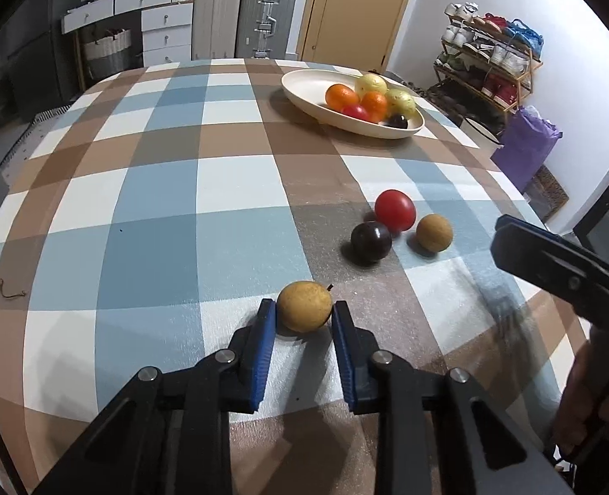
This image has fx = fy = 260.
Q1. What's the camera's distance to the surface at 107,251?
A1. 13.3 centimetres

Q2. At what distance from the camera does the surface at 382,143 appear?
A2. 27.1 centimetres

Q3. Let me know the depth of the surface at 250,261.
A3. 15.1 centimetres

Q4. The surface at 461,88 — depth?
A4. 127.1 centimetres

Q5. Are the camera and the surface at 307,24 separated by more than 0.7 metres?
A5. yep

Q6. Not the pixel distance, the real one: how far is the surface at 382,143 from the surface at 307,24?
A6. 218.8 centimetres

